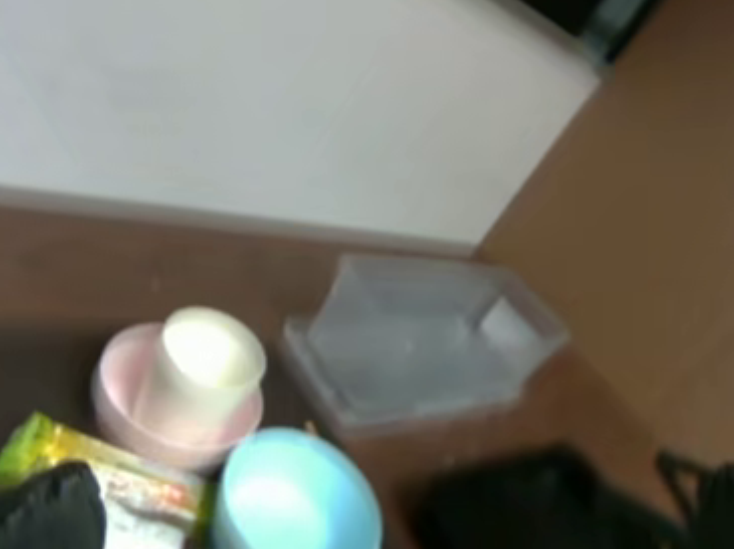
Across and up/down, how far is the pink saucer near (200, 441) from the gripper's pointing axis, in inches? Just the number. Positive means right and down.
(-5.2, 9.0)

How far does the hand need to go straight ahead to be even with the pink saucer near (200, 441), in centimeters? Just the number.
27.6

